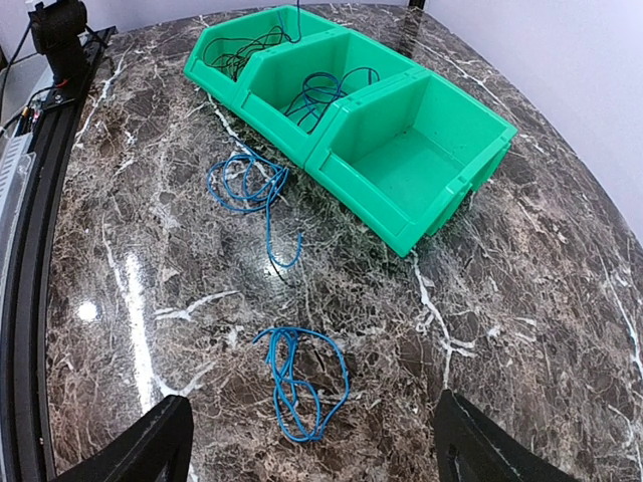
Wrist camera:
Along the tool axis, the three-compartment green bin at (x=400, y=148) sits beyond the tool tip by 31 cm.
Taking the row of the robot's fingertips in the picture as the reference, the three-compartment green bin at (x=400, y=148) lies above it.
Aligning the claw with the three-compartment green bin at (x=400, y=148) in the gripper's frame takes 10 cm to the right and 2 cm up.
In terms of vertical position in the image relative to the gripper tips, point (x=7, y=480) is further down.
